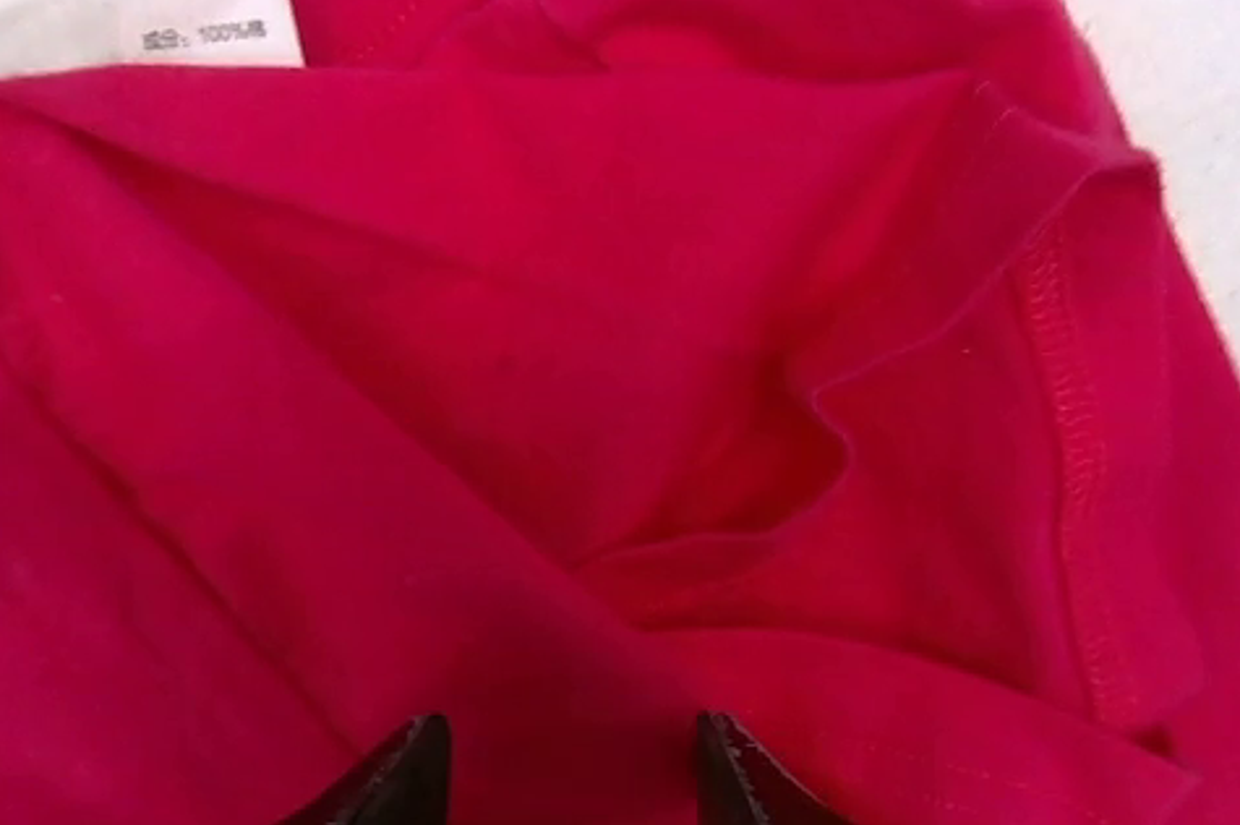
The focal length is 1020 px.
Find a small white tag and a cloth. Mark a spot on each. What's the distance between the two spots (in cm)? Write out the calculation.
Small white tag: at (176, 14), depth: about 15.3 cm
Cloth: at (685, 319), depth: about 15.3 cm
Offset in the image plane: about 9.0 cm
Depth offset = 15.3 - 15.3 = 0.0 cm
Straight-line distance = sqrt(offset in the image plane^2 + depth offset^2) = sqrt(9.0^2 + 0.0^2) = 9.0 cm
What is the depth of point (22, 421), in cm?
14.3
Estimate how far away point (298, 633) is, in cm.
15.6
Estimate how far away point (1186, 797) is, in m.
0.184
